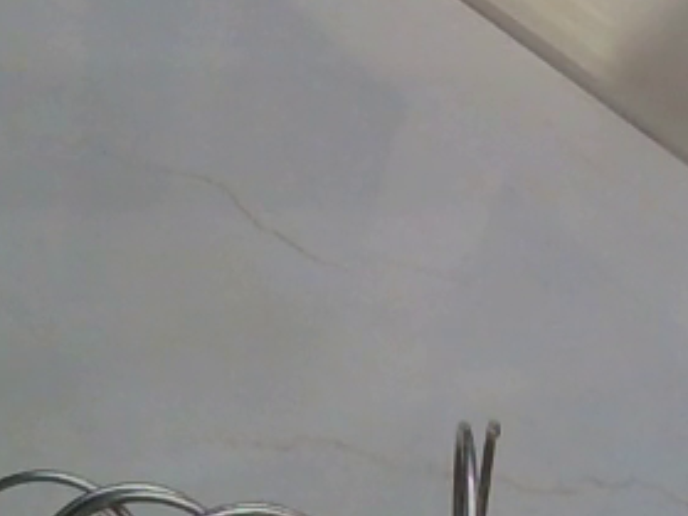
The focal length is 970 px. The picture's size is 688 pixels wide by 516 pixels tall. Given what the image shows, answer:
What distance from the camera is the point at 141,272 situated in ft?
1.312

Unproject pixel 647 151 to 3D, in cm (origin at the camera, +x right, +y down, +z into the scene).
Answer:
(18.9, -6.6, 58.7)

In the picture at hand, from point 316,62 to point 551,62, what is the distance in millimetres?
206

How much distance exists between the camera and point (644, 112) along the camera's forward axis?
635 millimetres

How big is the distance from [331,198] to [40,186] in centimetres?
12.9

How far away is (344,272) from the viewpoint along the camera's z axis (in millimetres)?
428

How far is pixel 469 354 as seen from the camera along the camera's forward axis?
0.405m

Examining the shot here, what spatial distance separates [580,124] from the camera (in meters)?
0.593

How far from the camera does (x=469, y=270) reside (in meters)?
0.450

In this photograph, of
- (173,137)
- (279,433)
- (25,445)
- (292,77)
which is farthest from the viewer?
(292,77)

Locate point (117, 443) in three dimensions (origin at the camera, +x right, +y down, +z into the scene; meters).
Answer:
(-0.074, 0.062, 0.334)

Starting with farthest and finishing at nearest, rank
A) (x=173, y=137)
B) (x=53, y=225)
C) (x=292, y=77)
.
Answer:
(x=292, y=77)
(x=173, y=137)
(x=53, y=225)

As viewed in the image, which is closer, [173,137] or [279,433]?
[279,433]

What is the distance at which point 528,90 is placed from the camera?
2.013 feet

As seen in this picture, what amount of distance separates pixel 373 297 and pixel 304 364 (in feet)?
0.181

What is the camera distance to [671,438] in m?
0.392

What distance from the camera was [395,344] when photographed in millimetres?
399

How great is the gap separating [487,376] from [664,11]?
1.089ft

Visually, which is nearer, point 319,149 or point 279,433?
point 279,433

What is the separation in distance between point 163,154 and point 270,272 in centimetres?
9.1

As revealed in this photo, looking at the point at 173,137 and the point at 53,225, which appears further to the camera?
the point at 173,137

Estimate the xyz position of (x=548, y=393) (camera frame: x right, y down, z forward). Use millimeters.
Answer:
(85, 56, 396)

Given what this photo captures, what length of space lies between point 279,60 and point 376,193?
127 mm
